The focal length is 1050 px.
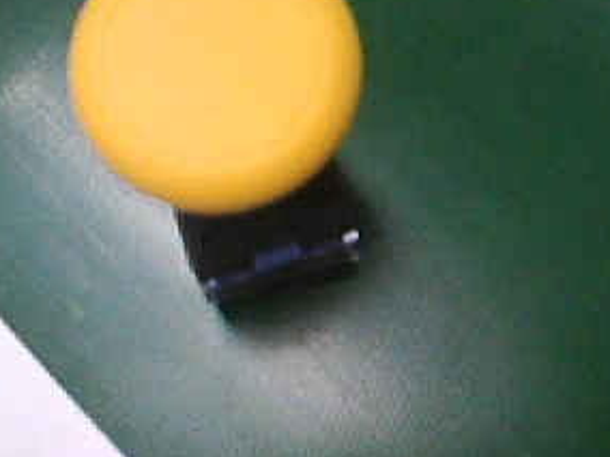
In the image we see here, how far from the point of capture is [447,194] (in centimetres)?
20.9

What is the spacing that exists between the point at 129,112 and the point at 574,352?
12.7 cm

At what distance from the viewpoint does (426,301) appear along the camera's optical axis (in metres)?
0.204

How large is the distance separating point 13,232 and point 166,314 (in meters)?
0.035

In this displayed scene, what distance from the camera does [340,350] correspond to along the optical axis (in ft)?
0.664

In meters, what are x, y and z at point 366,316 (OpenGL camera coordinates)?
(0.012, -0.017, -0.204)

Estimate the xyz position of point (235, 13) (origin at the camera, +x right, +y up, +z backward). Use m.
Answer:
(-0.007, 0.020, -0.100)

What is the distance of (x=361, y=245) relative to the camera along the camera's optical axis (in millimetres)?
207

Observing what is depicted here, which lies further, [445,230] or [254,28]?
[445,230]

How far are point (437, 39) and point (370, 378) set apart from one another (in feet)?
0.231

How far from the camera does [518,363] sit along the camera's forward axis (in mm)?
200

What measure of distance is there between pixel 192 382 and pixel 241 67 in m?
0.114

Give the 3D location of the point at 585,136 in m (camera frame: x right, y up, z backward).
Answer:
(0.056, 0.018, -0.210)

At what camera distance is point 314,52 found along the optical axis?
99mm

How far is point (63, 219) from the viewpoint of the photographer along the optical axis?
211mm

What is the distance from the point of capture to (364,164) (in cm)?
21.2

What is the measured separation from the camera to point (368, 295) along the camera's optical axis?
0.205 metres

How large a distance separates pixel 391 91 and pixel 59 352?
0.084m

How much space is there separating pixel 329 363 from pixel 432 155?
0.152 ft
